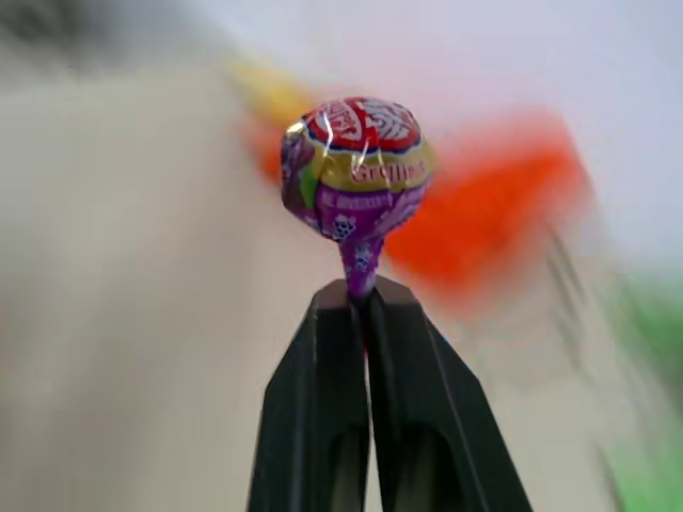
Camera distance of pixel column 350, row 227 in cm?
8.1 centimetres
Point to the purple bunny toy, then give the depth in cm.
I can't tell, because I don't see any purple bunny toy.
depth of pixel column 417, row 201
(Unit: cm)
8.4 centimetres
